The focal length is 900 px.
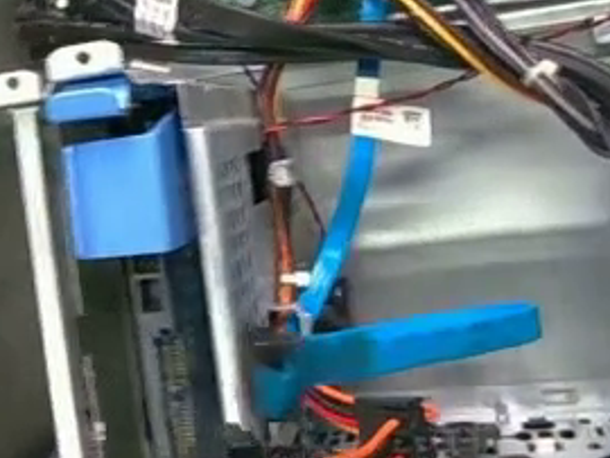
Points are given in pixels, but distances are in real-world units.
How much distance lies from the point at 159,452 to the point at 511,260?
0.18 m

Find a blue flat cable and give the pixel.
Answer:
[344,204]

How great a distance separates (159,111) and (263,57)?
0.07 meters

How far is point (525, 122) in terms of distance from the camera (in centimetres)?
33.8

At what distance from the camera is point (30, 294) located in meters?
0.33

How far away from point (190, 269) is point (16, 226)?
0.470 feet

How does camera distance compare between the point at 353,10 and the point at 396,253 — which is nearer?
the point at 353,10

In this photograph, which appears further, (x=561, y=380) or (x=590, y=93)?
(x=561, y=380)

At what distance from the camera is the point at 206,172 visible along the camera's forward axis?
8.05 inches

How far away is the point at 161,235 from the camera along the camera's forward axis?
0.646 feet

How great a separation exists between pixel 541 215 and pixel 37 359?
19.2cm

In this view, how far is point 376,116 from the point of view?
28.1 cm

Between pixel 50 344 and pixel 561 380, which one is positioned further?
pixel 561 380

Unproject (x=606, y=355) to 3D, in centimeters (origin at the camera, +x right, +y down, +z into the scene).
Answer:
(10.7, 4.5, 34.3)

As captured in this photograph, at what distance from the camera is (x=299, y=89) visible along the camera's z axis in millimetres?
334

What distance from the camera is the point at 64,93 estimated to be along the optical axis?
19.1 centimetres

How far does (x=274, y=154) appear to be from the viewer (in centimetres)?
27.5

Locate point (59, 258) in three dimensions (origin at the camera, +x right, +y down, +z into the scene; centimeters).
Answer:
(-5.7, 0.7, 20.5)
